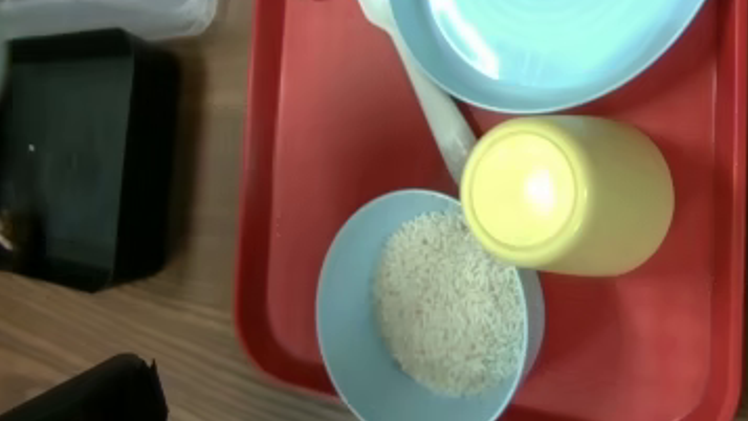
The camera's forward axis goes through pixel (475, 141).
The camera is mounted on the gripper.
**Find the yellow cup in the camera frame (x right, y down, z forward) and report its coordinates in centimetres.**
(3.4, 1.4, 24.4)

